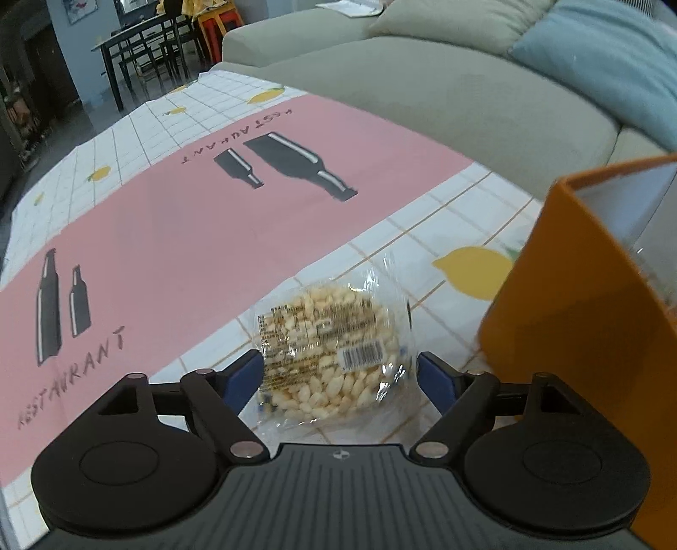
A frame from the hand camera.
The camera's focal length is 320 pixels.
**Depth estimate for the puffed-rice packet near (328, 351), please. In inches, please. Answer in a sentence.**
The camera sees the puffed-rice packet near (328, 351) at a depth of 5.7 in.

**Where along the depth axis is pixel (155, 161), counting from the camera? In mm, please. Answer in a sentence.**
The range from the camera to pixel (155, 161) is 347 mm.

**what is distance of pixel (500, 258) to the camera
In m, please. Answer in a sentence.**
The depth of pixel (500, 258) is 0.207 m.

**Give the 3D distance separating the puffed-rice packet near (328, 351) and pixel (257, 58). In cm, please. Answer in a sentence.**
The puffed-rice packet near (328, 351) and pixel (257, 58) are 79.5 cm apart.

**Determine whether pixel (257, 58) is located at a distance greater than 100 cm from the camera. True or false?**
false

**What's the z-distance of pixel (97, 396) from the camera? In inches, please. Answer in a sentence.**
The camera is separated from pixel (97, 396) by 6.5 in.

